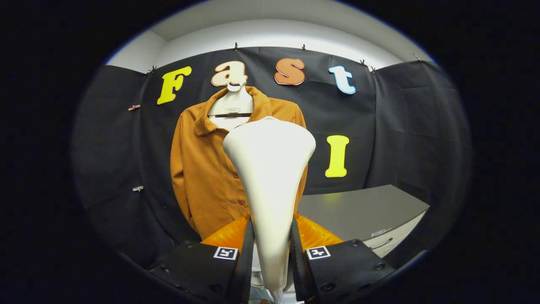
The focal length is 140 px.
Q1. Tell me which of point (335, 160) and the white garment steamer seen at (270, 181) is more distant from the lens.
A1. Point (335, 160), I'd say.

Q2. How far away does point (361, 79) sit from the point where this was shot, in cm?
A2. 75.9 cm, roughly.

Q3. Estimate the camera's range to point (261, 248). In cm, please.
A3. Roughly 10.1 cm from the viewpoint.

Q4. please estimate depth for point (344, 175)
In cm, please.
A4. About 90.2 cm.

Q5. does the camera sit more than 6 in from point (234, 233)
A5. no

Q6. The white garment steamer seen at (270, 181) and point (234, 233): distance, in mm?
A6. Somewhere around 59 mm.

